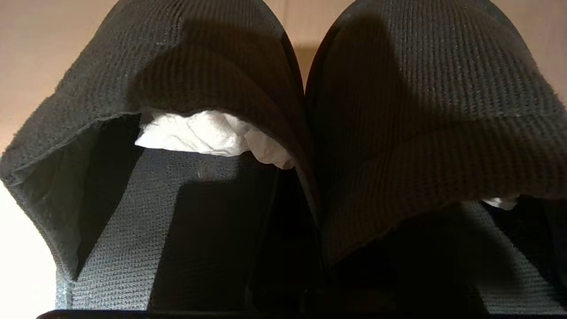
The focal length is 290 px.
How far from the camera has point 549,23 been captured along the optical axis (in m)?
0.254

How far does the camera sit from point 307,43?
258 mm

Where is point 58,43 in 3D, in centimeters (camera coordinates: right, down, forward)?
(-21.0, -10.7, 26.3)

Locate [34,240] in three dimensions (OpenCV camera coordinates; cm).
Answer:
(-25.2, 8.2, 28.4)

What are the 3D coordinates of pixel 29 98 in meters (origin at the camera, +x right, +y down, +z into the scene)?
(-0.243, -0.058, 0.269)

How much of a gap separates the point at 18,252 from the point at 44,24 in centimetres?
22.4

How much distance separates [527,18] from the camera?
0.833 feet

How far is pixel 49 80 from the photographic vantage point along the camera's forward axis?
268 mm

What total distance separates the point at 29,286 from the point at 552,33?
0.558 meters

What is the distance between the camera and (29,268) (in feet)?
0.943

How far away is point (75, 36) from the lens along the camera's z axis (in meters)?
0.262

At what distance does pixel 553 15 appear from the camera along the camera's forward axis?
253mm

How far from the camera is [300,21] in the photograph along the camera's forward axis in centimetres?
25.5

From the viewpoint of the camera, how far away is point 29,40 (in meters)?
0.263
